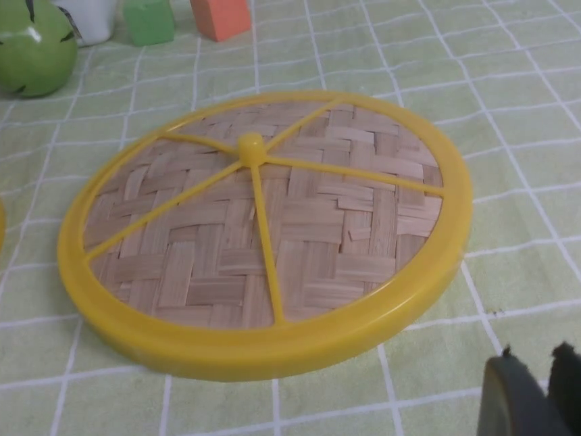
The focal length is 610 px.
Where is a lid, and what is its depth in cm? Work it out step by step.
Location: (265, 211)
Opposite edges: (81, 238), (468, 187)
Size in the image = sqrt((468 - 81)**2 + (238 - 187)**2) = 390 px
Actual size ~ 20.3 cm
Distance from the camera = focal length * actual size / size in the image = 610 * 20.3 / 390 = 31.8 cm
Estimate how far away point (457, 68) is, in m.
0.436
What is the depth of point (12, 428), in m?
0.270
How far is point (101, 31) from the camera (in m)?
0.557
